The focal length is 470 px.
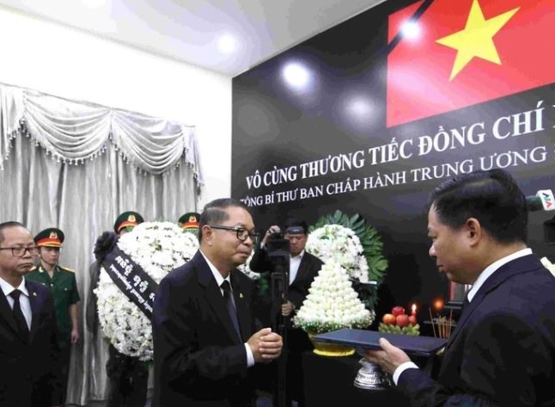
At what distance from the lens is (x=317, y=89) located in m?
4.51

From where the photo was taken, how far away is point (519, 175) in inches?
117

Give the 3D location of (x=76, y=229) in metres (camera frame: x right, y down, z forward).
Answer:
(-1.86, 0.24, 4.41)

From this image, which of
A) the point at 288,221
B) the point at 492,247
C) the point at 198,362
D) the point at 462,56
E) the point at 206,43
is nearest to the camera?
the point at 492,247

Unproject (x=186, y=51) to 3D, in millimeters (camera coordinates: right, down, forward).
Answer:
(-956, -1607, 4999)

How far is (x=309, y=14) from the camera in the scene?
13.7ft

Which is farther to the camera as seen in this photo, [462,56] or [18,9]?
[18,9]

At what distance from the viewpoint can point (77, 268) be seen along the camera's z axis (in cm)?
438

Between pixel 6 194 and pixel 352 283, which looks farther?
pixel 6 194

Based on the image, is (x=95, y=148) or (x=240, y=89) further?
(x=240, y=89)

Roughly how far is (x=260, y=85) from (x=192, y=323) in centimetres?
404

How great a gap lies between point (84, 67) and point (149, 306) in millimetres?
3155

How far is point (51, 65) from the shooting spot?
173 inches

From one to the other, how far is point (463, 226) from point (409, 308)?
104 inches

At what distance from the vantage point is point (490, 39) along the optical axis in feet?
10.3

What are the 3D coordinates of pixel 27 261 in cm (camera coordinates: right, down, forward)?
(-121, 28, 231)

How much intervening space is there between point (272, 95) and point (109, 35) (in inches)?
67.7

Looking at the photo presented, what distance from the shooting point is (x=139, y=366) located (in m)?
2.76

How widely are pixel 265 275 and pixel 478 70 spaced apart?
7.21 feet

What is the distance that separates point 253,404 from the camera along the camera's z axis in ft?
5.64

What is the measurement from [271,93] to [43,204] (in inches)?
97.7

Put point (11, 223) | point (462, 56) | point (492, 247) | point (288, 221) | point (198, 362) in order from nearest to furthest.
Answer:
point (492, 247) < point (198, 362) < point (11, 223) < point (462, 56) < point (288, 221)

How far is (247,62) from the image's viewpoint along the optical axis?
206 inches
